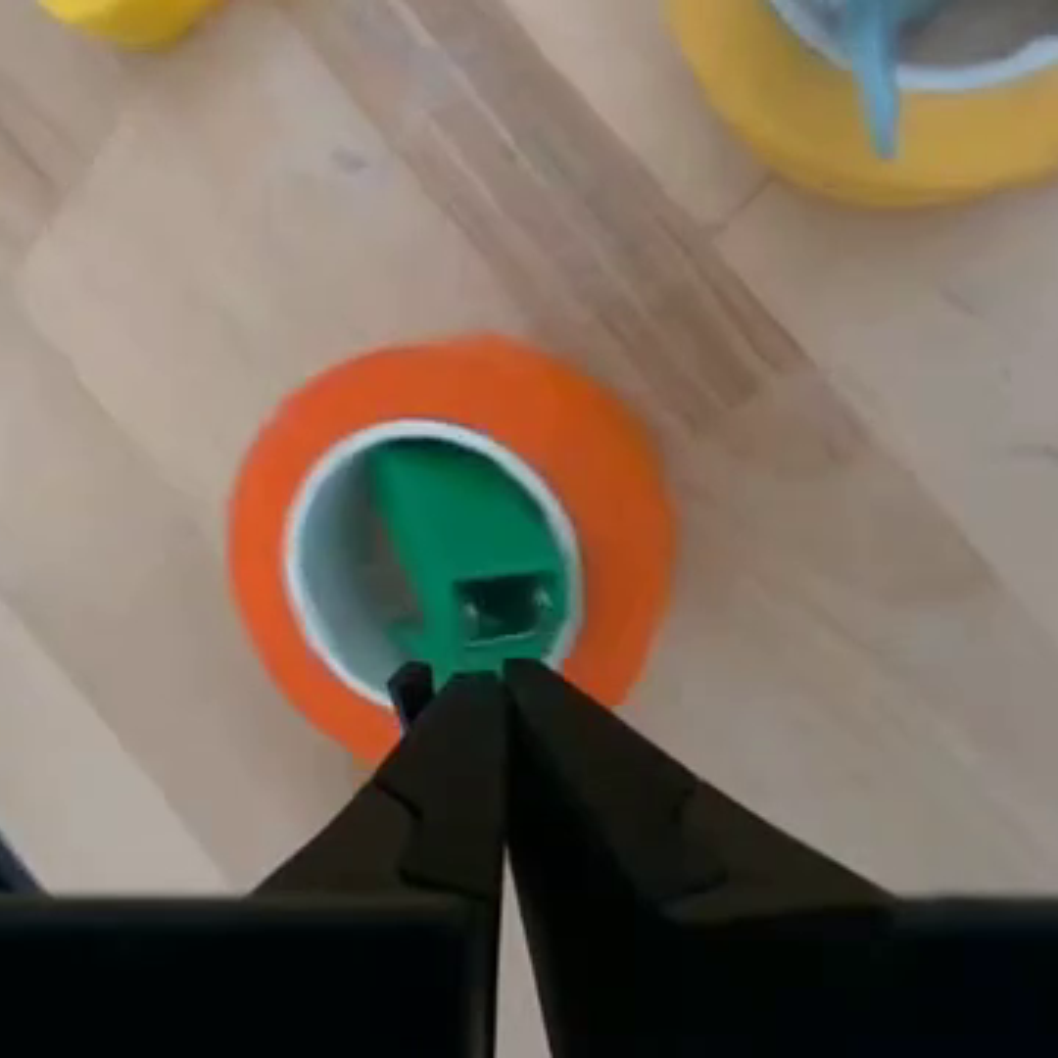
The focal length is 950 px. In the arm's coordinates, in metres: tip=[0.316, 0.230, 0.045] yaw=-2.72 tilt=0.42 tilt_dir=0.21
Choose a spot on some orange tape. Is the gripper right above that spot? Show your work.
Orange tape: at (456, 545)
Spot straight below the gripper: (583, 590)
Gap right in the picture ≈ -0.007 m
Gap up in the picture ≈ 0.016 m
Picture right, in the arm's axes = (cos(yaw), sin(yaw)) = (cos(-2.72), sin(-2.72)) = (-0.912, -0.409)
Picture up, in the arm's axes = (-sin(yaw), cos(yaw)) = (0.409, -0.912)
Move = gap right · picture right + gap up · picture up = -0.007 · (-0.912, -0.409) + 0.016 · (0.409, -0.912) = (0.013, -0.012) m
New position = tip + move = (0.316, 0.230) + (0.013, -0.012) = (0.329, 0.218) m
Length of the move = √(0.013² + (-0.012)²) = 0.018 m
Lined up (within 0.02 m)? 0.018 < 0.02, so yes
